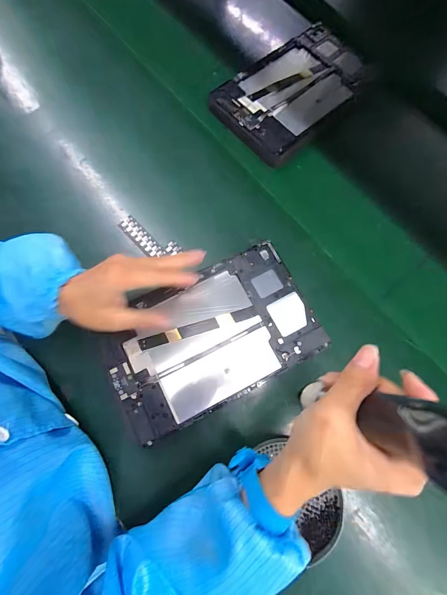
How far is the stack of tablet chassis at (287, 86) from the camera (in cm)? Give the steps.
Opposite edges: (235, 136), (345, 45)
True size ≈ 22.2 cm
Apparent size = √((345 − 235)² + (136 − 45)²) = 143 px
Focal length ≈ 290 px
Distance from the camera = focal length × true size ÷ apparent size = 290 × 22.2 ÷ 143 = 45.0 cm
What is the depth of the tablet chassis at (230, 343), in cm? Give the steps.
Opposite edges: (114, 391), (300, 293)
True size ≈ 24.5 cm
Apparent size = √((300 − 114)² + (391 − 293)²) = 210 px
Distance from the camera = focal length × true size ÷ apparent size = 290 × 24.5 ÷ 210 = 33.8 cm
